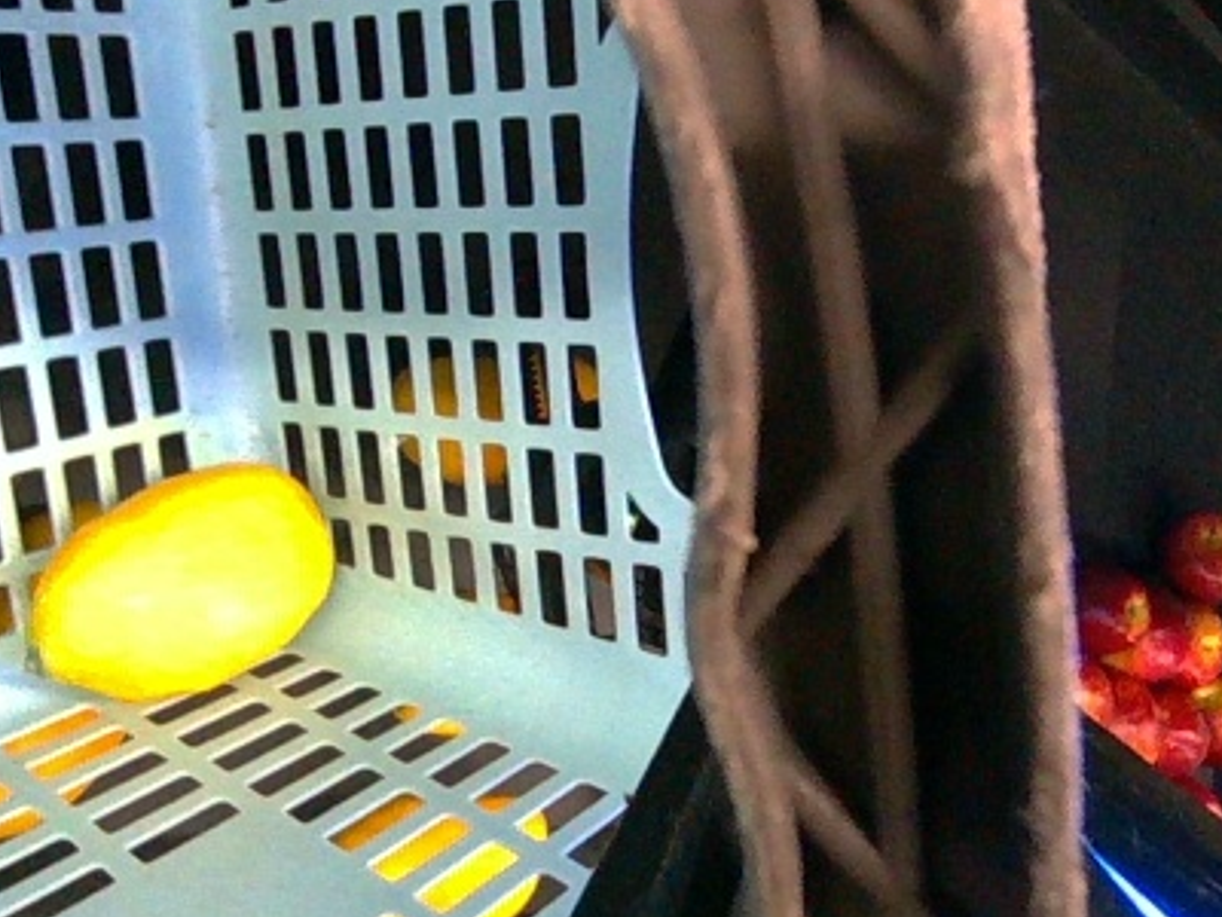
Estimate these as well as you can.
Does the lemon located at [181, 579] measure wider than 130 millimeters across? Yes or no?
no

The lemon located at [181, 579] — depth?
12.2 inches, roughly.

